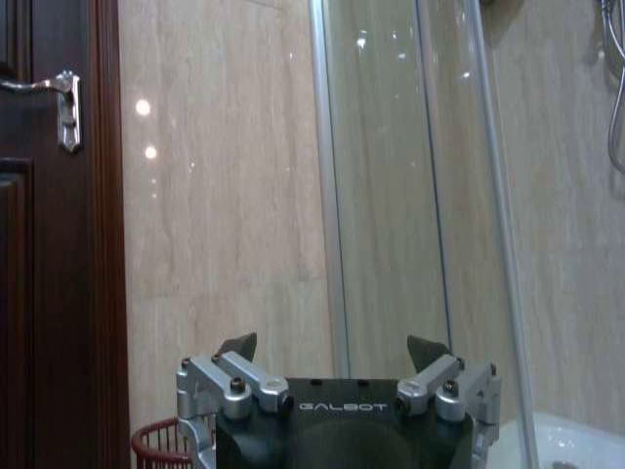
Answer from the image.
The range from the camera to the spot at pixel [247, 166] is 80.8 cm.
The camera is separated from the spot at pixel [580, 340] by 101.5 cm.
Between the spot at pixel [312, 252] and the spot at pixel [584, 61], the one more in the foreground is the spot at pixel [312, 252].
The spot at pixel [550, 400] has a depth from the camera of 107.6 cm.
